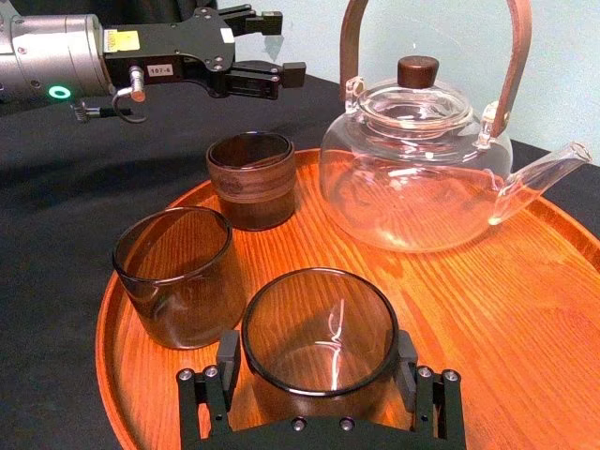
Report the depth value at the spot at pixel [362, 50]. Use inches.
21.8 in
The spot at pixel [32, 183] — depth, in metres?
0.408 m
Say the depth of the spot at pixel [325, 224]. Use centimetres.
30.5 cm
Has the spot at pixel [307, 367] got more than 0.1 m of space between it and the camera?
Yes
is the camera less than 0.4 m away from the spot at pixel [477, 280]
Yes
